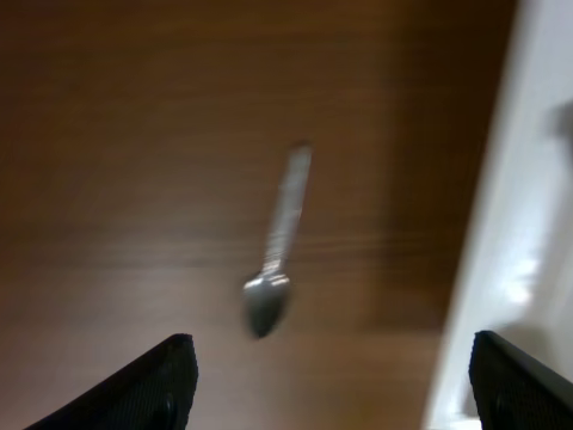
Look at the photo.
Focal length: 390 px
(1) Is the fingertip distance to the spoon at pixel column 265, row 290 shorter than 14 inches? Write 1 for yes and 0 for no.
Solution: 1
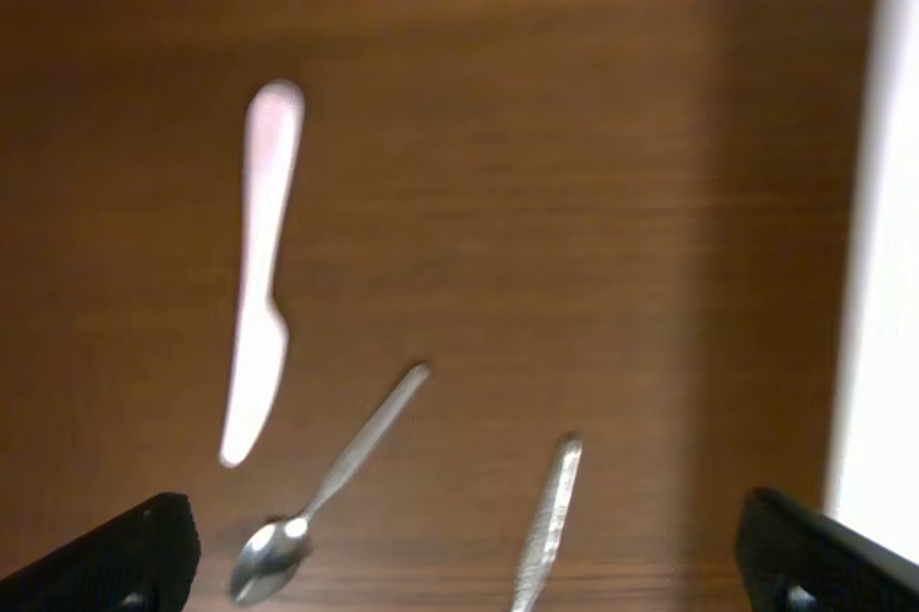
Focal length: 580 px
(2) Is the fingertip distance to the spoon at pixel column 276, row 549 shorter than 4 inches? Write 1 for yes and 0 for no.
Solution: 0
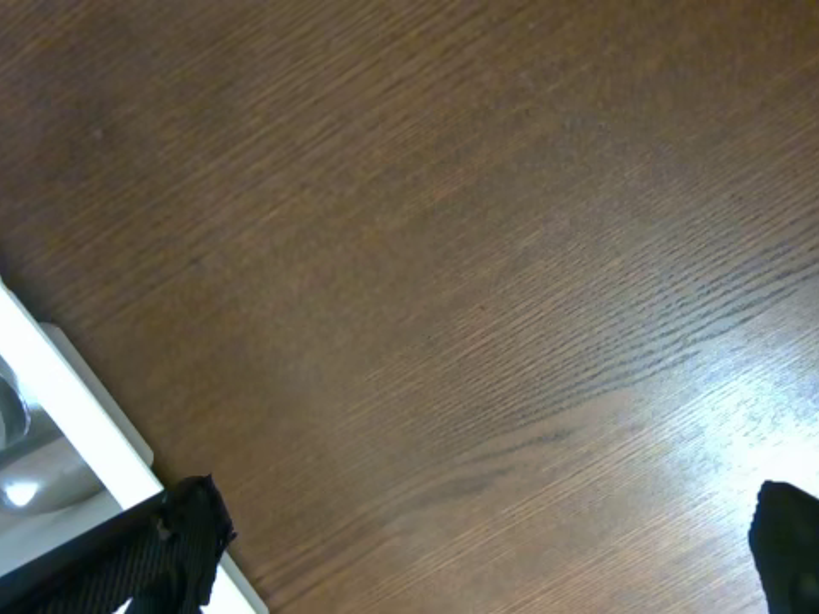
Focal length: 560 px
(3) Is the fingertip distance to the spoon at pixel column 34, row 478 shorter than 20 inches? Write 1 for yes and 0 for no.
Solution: 1
